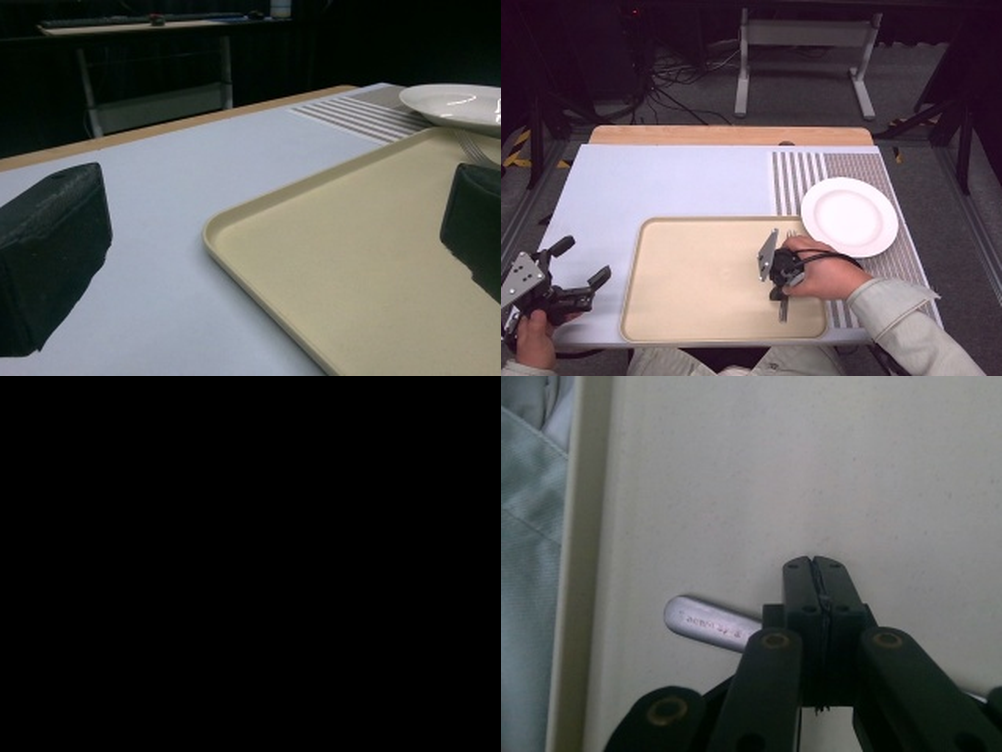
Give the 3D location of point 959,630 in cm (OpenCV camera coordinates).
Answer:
(6.7, 2.1, 10.3)

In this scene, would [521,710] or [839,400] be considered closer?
[839,400]

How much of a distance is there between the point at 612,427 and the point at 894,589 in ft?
0.37

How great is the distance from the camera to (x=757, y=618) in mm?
112

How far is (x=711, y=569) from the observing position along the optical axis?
119mm

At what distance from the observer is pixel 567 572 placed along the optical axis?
115 millimetres

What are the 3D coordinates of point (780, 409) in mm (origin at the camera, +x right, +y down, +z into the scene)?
(10, -52, 114)

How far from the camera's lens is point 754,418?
116 millimetres

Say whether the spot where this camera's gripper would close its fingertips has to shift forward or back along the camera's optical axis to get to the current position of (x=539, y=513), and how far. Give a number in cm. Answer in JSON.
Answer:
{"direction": "forward", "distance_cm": 4.7}

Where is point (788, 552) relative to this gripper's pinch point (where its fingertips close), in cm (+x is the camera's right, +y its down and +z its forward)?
(-0.7, -1.0, 0.3)

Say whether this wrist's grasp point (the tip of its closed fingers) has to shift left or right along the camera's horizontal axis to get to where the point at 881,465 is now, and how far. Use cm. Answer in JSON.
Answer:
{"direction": "right", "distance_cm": 2.3}

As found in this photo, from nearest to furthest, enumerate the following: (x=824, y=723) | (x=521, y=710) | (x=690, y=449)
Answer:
1. (x=824, y=723)
2. (x=690, y=449)
3. (x=521, y=710)

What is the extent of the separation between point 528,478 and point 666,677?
0.11 metres

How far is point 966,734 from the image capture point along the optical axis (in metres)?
0.04

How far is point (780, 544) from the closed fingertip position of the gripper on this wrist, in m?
0.02

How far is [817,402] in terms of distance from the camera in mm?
112

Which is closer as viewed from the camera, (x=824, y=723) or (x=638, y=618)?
(x=824, y=723)

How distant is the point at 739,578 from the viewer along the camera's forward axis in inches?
4.61

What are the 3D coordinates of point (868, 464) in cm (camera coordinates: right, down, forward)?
(3.8, -3.3, 10.9)

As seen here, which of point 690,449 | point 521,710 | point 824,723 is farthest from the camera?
point 521,710

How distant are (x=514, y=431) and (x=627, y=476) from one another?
0.227 feet

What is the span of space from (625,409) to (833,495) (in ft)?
0.26

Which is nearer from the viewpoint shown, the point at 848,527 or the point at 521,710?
the point at 848,527

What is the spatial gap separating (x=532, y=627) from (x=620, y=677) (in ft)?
0.24

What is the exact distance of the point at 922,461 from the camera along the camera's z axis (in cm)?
10.5

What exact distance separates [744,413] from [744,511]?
3.4cm

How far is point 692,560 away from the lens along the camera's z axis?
0.395 feet
